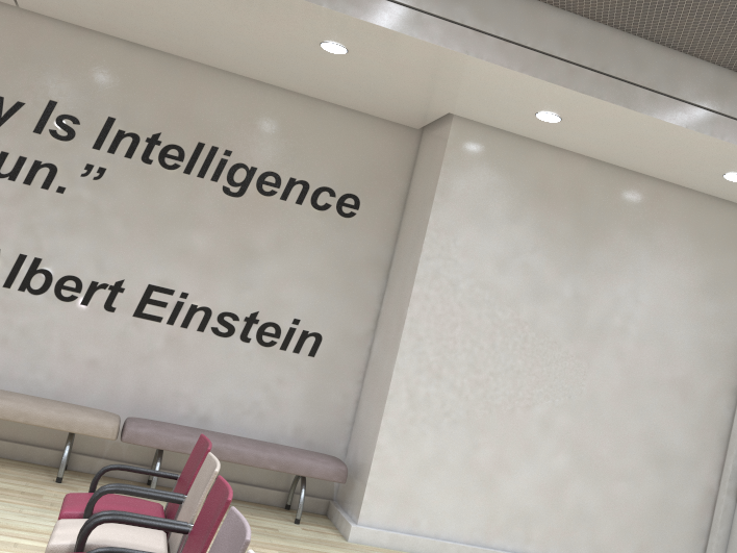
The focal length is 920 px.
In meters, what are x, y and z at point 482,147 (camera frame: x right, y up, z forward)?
(0.94, 1.06, 7.57)

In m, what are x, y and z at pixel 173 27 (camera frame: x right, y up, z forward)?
(-1.45, 1.86, 6.96)

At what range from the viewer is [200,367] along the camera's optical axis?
7.86 metres

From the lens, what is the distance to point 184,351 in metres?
7.82

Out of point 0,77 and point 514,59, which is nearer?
point 514,59

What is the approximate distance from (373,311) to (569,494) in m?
2.31

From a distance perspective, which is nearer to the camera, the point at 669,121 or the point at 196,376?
the point at 669,121

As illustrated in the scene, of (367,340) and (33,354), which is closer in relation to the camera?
(33,354)

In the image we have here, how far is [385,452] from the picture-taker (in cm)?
736

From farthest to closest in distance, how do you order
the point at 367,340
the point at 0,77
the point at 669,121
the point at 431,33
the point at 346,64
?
the point at 367,340 > the point at 0,77 > the point at 346,64 > the point at 669,121 > the point at 431,33

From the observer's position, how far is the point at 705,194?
8.08 m

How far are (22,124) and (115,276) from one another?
141cm

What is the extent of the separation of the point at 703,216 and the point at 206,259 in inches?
171

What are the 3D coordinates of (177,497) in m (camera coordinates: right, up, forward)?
(-0.91, -1.05, 4.44)

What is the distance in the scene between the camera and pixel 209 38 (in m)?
7.00

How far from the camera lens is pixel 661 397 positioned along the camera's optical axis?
7962 millimetres

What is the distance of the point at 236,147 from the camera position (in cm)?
794

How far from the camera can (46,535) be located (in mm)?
5604

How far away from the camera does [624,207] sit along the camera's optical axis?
25.9 ft

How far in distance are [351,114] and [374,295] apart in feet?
5.30

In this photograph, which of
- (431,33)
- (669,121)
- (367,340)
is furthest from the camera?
(367,340)

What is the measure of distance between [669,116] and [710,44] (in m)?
0.53

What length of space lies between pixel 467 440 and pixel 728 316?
266 centimetres
